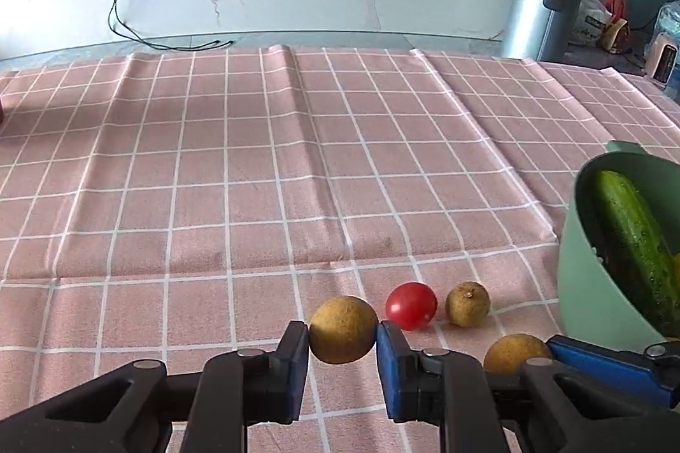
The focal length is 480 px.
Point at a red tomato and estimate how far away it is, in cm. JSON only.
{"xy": [410, 305], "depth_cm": 25.1}
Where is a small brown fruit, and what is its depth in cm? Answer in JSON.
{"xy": [467, 305], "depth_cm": 25.3}
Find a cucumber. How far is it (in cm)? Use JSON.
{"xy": [647, 282], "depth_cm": 23.9}
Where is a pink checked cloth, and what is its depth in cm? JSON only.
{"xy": [170, 210], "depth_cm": 31.1}
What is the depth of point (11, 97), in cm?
40.7
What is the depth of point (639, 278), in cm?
24.4
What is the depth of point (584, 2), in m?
1.84
